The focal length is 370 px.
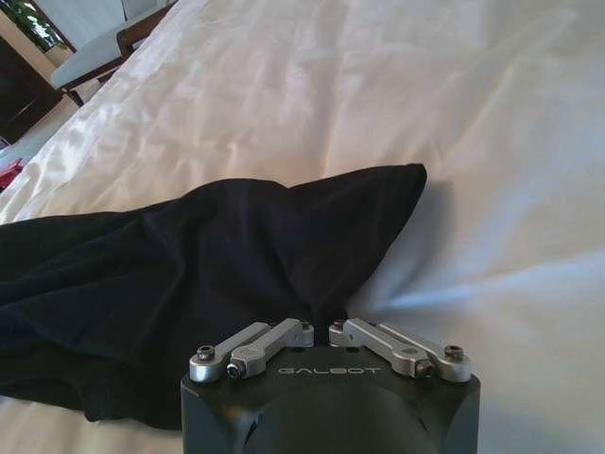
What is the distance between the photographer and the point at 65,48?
14.814 ft

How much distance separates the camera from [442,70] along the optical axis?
31.8 centimetres

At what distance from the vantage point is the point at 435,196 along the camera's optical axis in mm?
227

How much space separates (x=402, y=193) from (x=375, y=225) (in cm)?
2.6

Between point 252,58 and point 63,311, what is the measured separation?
0.410 metres

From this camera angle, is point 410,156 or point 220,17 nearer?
point 410,156

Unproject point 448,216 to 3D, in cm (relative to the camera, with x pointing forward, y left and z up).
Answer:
(21.4, -8.7, 0.8)

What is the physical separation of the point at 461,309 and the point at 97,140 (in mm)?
588

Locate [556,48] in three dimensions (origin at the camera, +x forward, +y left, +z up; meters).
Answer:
(0.252, -0.178, 0.125)

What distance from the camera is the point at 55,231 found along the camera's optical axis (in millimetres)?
402

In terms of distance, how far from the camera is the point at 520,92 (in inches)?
9.46

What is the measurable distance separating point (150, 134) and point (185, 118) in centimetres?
5.8

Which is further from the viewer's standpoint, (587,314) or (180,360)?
(180,360)

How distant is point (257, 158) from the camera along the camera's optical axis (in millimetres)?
368

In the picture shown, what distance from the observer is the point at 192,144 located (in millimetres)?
451

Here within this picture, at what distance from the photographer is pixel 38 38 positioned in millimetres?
4458

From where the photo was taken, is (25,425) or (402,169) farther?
(25,425)
